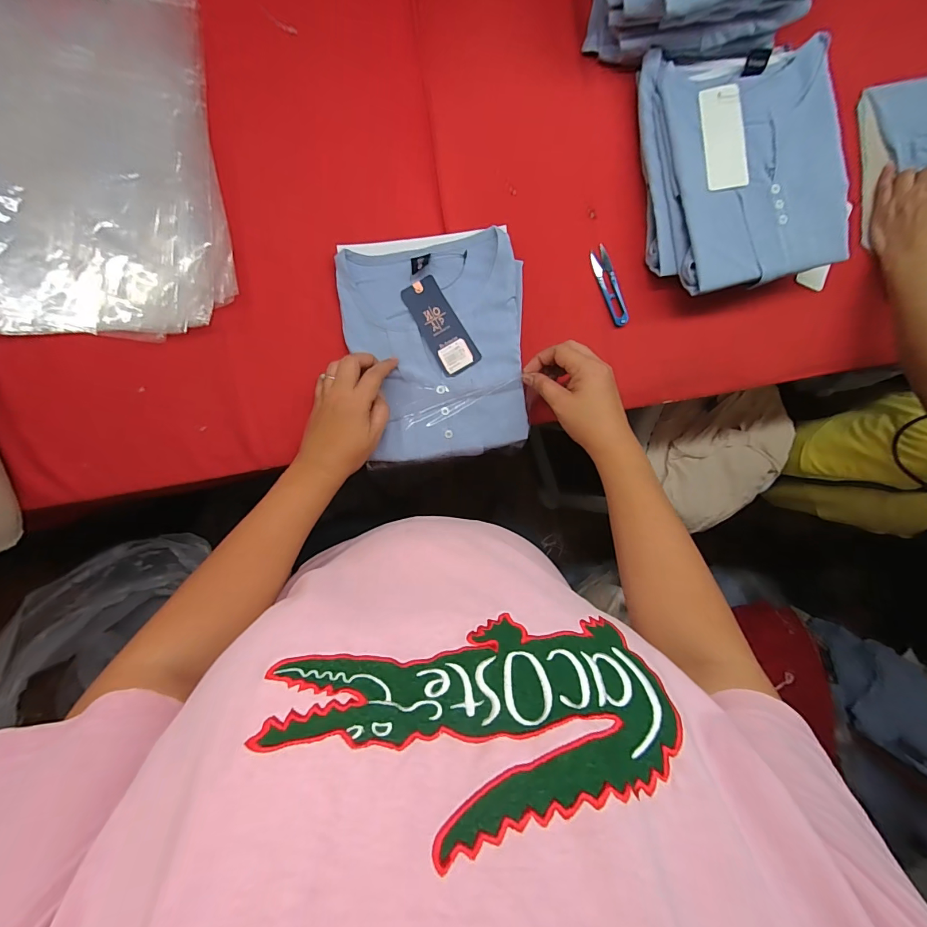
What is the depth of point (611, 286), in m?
0.53
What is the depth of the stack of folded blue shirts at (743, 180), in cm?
50.7
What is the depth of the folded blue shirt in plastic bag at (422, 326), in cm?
49.5
